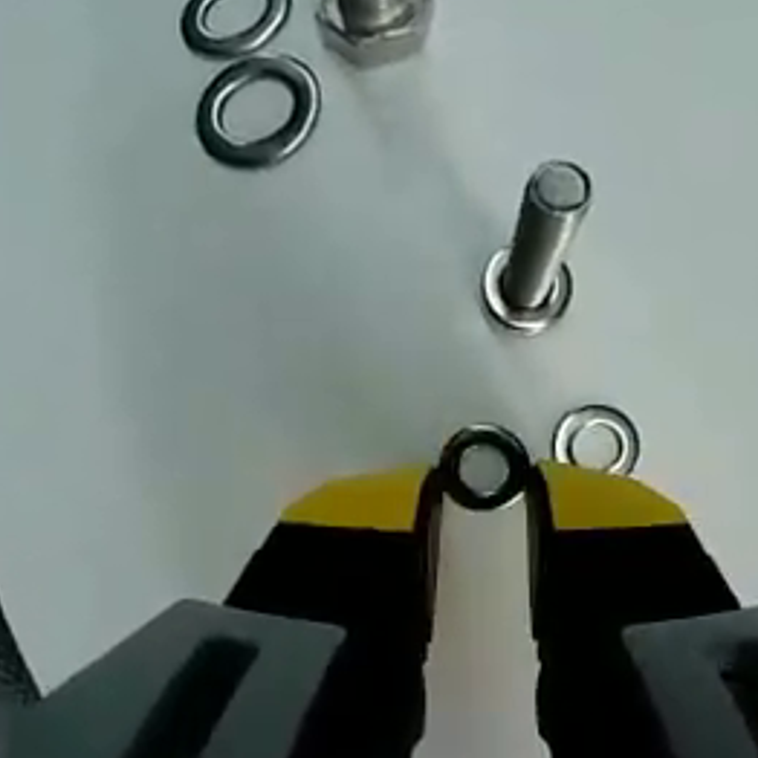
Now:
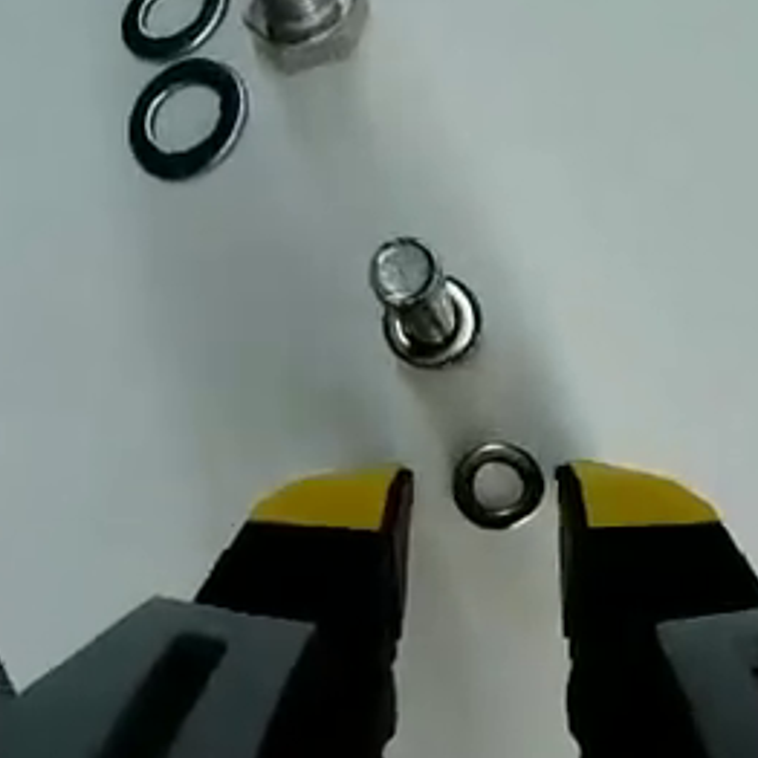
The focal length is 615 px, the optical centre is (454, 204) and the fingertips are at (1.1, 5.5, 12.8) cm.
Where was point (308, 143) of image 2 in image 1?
[381, 135]
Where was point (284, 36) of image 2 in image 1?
[360, 30]
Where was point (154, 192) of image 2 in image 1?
[223, 182]
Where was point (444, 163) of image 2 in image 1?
[512, 155]
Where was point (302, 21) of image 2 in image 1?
[377, 18]
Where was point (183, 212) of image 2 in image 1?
[251, 203]
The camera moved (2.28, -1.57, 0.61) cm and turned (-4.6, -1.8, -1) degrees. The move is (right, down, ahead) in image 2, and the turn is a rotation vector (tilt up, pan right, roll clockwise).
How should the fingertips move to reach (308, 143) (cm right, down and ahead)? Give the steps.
In image 1: (381, 135)
Lens distortion: small
Corrected for the turn = (381, 135) rotated by (4.6, 1.8, 1) degrees = (401, 84)
Shift in x = 401 - 308 = 93 px
Pixels from centre = 401 - 454 = -53 px
Depth = (focal length × move right - pixels from centre × move ahead) / shift = (615 × 2.28 - (-53) × 0.61) / 93 = (1402.2 - (-32.33)) / 93 = 1434.53 / 93 = 15.4 cm
Right of the camera = (x - centre x) × depth / focal length = (308 - 454) × 15.4 / 615 = -3.7 cm
Down from the camera = (y - centre y) × depth / focal length = (143 - 204) × 15.4 / 615 = -1.5 cm
Offset = (right, down, depth) - fingertips = (-3.7, -1.5, 15.4) - (1.1, 5.5, 12.8) = (-4.8, -7.0, 2.6) cm
Between the fingers? no
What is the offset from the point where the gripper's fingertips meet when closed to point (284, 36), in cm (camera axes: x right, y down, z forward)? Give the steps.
In image 1: (360, 30)
Lens distortion: small
Corrected for the turn = (360, 30) rotated by (4.6, 1.8, 1) degrees = (381, -25)
Shift in x = 381 - 284 = 97 px
Pixels from centre = 381 - 454 = -73 px
Depth = (focal length × move right - pixels from centre × move ahead) / shift = (615 × 2.28 - (-73) × 0.61) / 97 = (1402.2 - (-44.53)) / 97 = 1446.73 / 97 = 14.9 cm
Right of the camera ≈ -4.3 cm
Down from the camera ≈ -4.3 cm
Offset = (right, down, depth) - fingertips = (-4.3, -4.3, 14.9) - (1.1, 5.5, 12.8) = (-5.4, -9.8, 2.1) cm
Between the fingers? no
